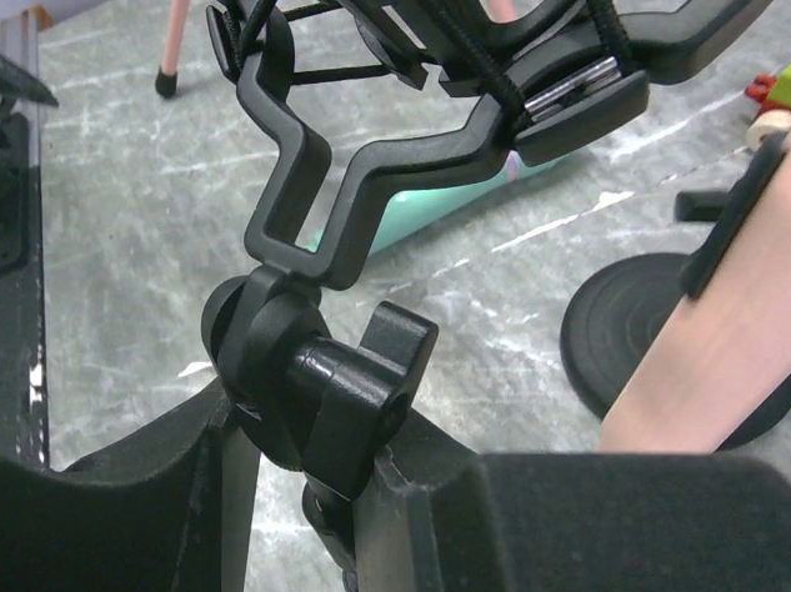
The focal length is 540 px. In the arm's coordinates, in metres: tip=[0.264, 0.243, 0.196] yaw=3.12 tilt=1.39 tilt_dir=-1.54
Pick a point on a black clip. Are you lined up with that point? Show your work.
Black clip: at (740, 200)
Where the gripper would land, going straight down: (394, 487)
Offset right in the image ≈ 0.114 m
Offset up in the image ≈ 0.031 m
Image right, in the arm's axes = (cos(yaw), sin(yaw)) = (cos(3.12), sin(3.12)) = (-1.000, 0.022)
Image up, in the arm's axes = (-sin(yaw), cos(yaw)) = (-0.022, -1.000)
Move = offset right × image right + offset up × image up = 0.114 × (-1.000, 0.022) + 0.031 × (-0.022, -1.000) = (-0.115, -0.028) m
Goal = tip + move = (0.264, 0.243) + (-0.115, -0.028) = (0.149, 0.215) m
Length of the move = √((-0.115)² + (-0.028)²) = 0.118 m
Lined up (within 0.02 m)? 0.118 ≥ 0.02, so no
